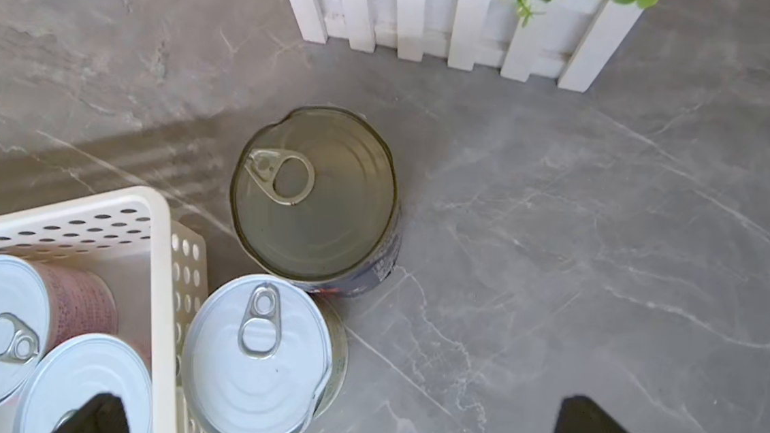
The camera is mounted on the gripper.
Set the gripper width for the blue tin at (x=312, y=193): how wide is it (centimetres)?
approximately 7.4 cm
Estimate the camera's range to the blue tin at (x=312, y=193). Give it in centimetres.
approximately 19.7 cm
